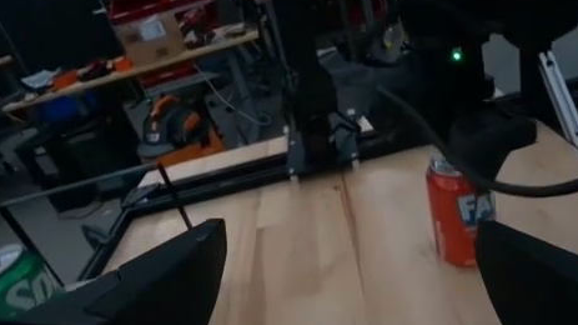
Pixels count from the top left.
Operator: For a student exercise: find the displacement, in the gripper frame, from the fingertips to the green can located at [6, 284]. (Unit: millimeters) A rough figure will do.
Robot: Relative to the gripper's fingertips, the green can located at [6, 284] is positioned 289 mm to the left, 162 mm down and 203 mm forward.
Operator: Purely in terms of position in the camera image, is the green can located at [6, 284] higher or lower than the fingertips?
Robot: The green can located at [6, 284] is lower in the camera image.
